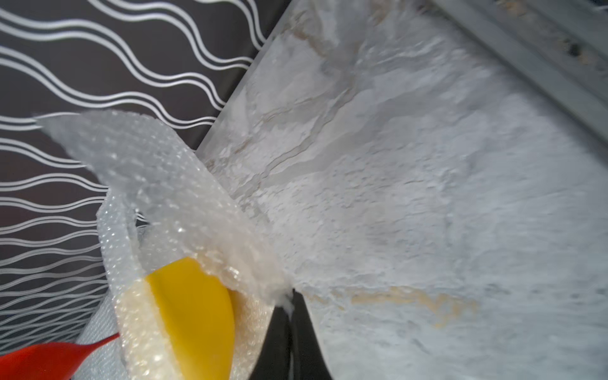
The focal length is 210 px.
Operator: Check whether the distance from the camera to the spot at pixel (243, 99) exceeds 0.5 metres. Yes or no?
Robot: No
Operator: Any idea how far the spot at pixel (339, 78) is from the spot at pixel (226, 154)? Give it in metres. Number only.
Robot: 0.13
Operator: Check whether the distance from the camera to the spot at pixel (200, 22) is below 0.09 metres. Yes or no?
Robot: No
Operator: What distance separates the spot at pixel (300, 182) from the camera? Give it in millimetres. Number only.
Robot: 175
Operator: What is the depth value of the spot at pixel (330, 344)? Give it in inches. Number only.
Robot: 6
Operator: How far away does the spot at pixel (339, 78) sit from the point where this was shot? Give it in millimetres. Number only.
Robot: 157
